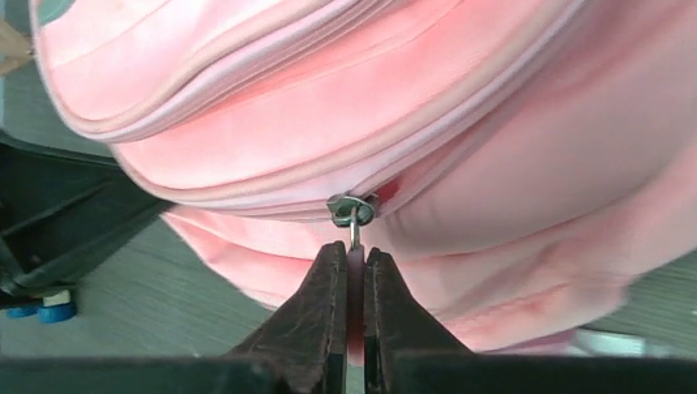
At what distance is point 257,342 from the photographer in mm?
87

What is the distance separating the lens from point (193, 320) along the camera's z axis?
0.388 m

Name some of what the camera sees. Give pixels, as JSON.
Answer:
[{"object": "bag", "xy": [494, 54]}]

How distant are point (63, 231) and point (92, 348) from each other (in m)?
0.266

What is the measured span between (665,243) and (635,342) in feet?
0.143

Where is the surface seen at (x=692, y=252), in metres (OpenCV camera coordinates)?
(0.125, 0.020, 0.199)

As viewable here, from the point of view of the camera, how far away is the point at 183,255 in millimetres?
391

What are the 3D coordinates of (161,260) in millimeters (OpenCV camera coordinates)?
(-133, 45, 408)

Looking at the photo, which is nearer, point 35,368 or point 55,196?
point 35,368

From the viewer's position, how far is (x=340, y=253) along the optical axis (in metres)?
0.133

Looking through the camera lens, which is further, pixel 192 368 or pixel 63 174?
pixel 63 174

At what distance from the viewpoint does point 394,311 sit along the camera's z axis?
99 mm

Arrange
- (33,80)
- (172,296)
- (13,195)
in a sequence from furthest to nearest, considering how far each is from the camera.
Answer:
(33,80), (172,296), (13,195)

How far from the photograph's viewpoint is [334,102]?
14.2 cm

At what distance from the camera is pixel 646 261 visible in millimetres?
202

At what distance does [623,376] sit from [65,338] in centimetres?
55.0

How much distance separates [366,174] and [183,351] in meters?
0.303

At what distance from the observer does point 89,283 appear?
0.472 meters
